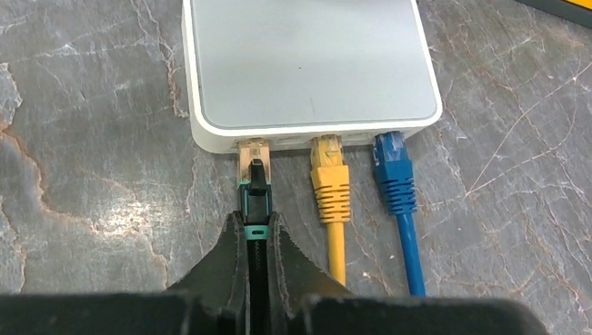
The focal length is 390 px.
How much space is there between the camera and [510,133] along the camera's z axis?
20.8 cm

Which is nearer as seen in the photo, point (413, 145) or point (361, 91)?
point (361, 91)

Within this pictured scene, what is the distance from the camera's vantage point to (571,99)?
0.748ft

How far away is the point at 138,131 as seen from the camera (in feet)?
0.497

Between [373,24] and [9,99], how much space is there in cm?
14.8

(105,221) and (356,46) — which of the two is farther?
(356,46)

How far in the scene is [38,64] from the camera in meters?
0.147

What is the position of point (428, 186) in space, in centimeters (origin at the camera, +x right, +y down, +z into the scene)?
(6.0, 0.9, 18.5)

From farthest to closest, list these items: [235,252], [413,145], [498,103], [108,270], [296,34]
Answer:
[498,103]
[413,145]
[296,34]
[108,270]
[235,252]

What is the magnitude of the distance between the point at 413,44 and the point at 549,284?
5.07 inches

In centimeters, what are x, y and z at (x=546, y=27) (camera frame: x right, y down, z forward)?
(14.2, -8.0, 23.7)

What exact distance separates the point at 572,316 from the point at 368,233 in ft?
0.351

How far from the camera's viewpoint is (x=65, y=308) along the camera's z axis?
0.104ft

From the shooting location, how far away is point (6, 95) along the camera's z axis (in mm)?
140

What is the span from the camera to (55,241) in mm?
132

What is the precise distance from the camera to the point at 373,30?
168 millimetres

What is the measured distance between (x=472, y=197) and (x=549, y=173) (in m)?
0.050

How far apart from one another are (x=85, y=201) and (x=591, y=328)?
0.230 m

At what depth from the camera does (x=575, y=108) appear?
0.743ft

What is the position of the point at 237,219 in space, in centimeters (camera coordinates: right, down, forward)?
(-2.0, 1.8, 13.4)

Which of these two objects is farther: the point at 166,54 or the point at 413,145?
the point at 413,145

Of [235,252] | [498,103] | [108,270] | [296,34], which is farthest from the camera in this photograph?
[498,103]

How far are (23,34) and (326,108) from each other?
0.124 metres
